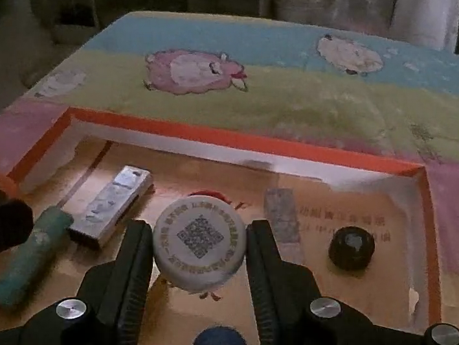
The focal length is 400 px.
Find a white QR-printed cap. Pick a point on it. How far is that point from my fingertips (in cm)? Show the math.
Where the fingertips would meet: pixel (205, 238), depth ~ 12.9 cm
White QR-printed cap: pixel (200, 235), depth ~ 11.8 cm
Ahead = object depth - fingertip depth = 11.8 - 12.9 = -1.1 cm
Right of the fingertips ~ -0.2 cm
Down from the fingertips ~ -0.4 cm
Straight-line distance = sqrt(ahead**2 + right**2 + down**2) = sqrt((-1.1)**2 + (-0.2)**2 + (-0.4)**2) = 1.2 cm
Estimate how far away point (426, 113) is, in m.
0.374
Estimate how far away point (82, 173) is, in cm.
31.8
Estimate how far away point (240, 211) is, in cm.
27.8
